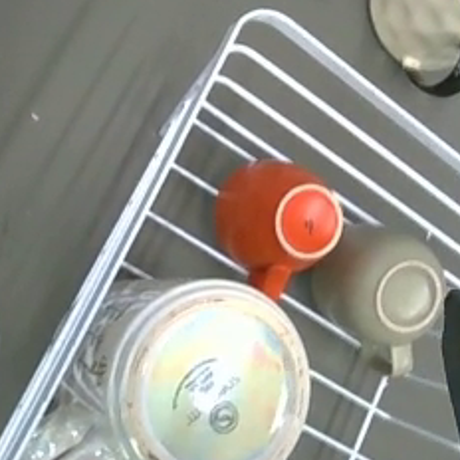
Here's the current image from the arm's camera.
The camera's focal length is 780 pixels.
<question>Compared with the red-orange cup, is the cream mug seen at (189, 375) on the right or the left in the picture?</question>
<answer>Left</answer>
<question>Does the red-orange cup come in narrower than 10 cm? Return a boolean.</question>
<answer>True</answer>
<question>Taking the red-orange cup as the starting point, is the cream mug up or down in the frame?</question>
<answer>Down</answer>
